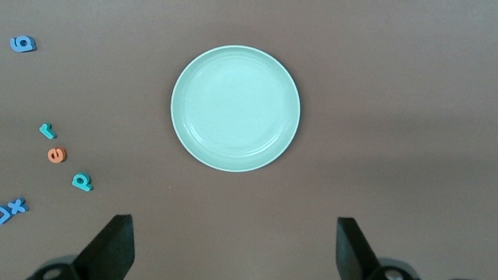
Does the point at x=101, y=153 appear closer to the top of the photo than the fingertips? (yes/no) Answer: Yes.
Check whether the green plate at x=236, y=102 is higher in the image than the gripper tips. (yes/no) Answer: Yes.
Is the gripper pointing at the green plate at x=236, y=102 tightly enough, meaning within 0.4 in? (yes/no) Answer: No.
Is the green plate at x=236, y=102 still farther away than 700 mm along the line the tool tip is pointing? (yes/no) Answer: No.
